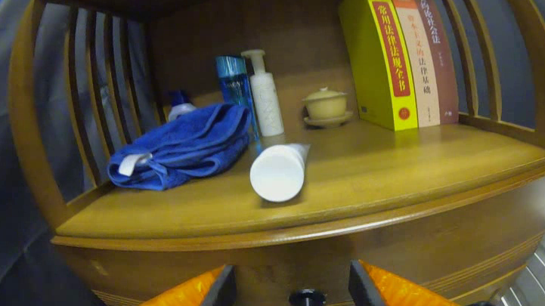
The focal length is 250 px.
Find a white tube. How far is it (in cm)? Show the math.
Pixel: (275, 168)
Endpoints: (250, 166), (303, 175)
Span in the image = √((303 - 250)² + (175 - 166)²) = 54 px
Physical span ≈ 3.8 cm
Distance = focal length × physical span / span in the image = 250 × 3.8 / 54 = 17.6 cm
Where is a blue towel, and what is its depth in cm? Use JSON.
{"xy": [191, 148], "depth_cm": 25.8}
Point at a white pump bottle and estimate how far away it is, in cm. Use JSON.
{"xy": [262, 80], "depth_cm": 42.9}
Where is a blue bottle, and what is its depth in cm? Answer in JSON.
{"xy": [232, 69], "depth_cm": 40.0}
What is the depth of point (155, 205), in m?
0.22
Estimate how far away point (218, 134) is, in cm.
28.9
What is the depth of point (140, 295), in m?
0.18
